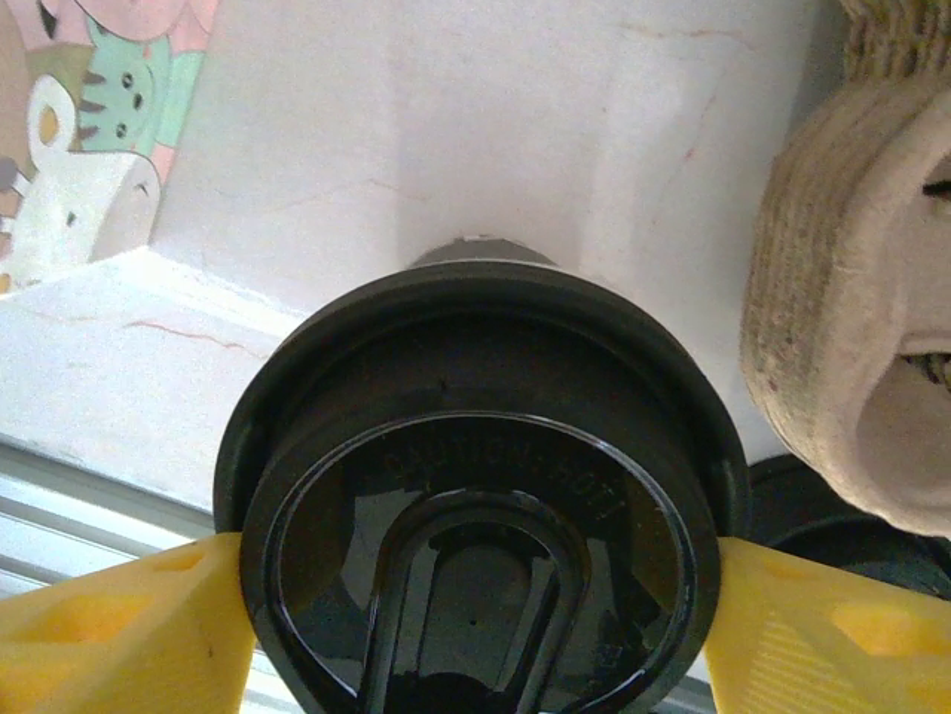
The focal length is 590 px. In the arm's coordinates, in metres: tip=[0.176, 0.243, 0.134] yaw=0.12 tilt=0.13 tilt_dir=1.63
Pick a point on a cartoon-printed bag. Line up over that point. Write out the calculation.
Cartoon-printed bag: at (89, 134)
Where the gripper would land: (481, 566)
Offset right in the image ~ -0.097 m
Offset up in the image ~ 0.068 m
Image right, in the arm's axes = (cos(yaw), sin(yaw)) = (cos(0.12), sin(0.12)) = (0.993, 0.120)
Image up, in the arm's axes = (-sin(yaw), cos(yaw)) = (-0.120, 0.993)
Move = offset right * image right + offset up * image up = -0.097 * (0.993, 0.120) + 0.068 * (-0.120, 0.993) = (-0.104, 0.056) m
Goal = tip + move = (0.176, 0.243) + (-0.104, 0.056) = (0.072, 0.299) m
Length of the move = sqrt((-0.104)**2 + 0.056**2) = 0.118 m
Already lined up (within 0.02 m)? 0.118 >= 0.02, so no
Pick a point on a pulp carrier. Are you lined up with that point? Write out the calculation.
Pulp carrier: at (862, 298)
Where the gripper would land: (481, 566)
Offset right in the image ~ 0.078 m
Offset up in the image ~ 0.036 m
Image right, in the arm's axes = (cos(yaw), sin(yaw)) = (cos(0.12), sin(0.12)) = (0.993, 0.120)
Image up, in the arm's axes = (-sin(yaw), cos(yaw)) = (-0.120, 0.993)
Move = offset right * image right + offset up * image up = 0.078 * (0.993, 0.120) + 0.036 * (-0.120, 0.993) = (0.073, 0.045) m
Goal = tip + move = (0.176, 0.243) + (0.073, 0.045) = (0.249, 0.288) m
Length of the move = sqrt(0.073**2 + 0.045**2) = 0.086 m
Lined up (within 0.02 m)? 0.086 >= 0.02, so no
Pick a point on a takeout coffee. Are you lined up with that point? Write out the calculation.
Takeout coffee: at (476, 448)
Where the gripper would land: (481, 566)
Offset right in the image ~ -0.001 m
Offset up in the image ~ 0.025 m
Image right, in the arm's axes = (cos(yaw), sin(yaw)) = (cos(0.12), sin(0.12)) = (0.993, 0.120)
Image up, in the arm's axes = (-sin(yaw), cos(yaw)) = (-0.120, 0.993)
Move = offset right * image right + offset up * image up = -0.001 * (0.993, 0.120) + 0.025 * (-0.120, 0.993) = (-0.004, 0.025) m
Goal = tip + move = (0.176, 0.243) + (-0.004, 0.025) = (0.172, 0.268) m
Length of the move = sqrt((-0.004)**2 + 0.025**2) = 0.025 m
Lined up (within 0.02 m)? 0.025 >= 0.02, so no
